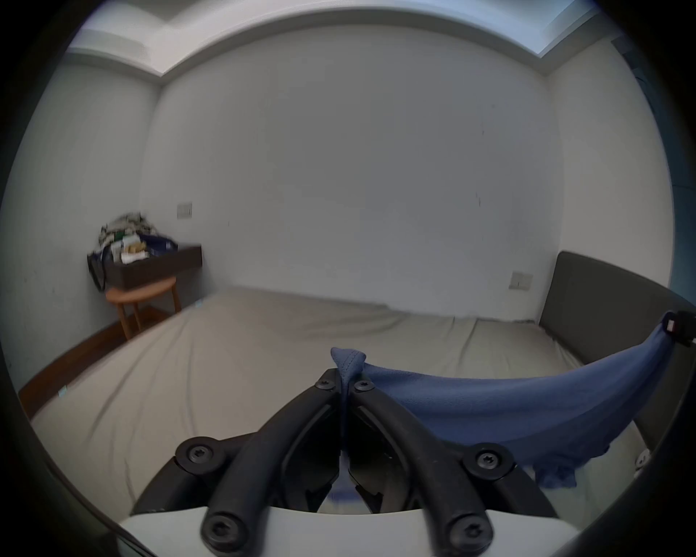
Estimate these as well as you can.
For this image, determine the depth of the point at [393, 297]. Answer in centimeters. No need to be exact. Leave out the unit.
107
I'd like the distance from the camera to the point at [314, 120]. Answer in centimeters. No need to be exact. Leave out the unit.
87
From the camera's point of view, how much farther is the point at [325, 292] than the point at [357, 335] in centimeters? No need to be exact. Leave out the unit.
32
